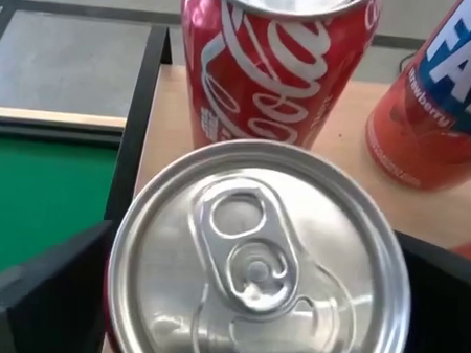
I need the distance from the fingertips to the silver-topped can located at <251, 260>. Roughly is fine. Roughly 3 centimetres.
